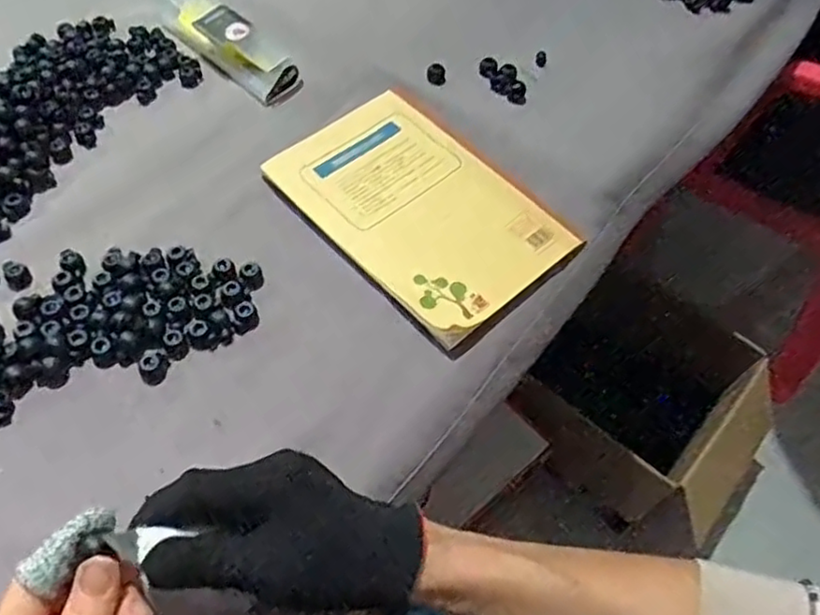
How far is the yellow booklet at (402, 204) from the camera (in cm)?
50.0
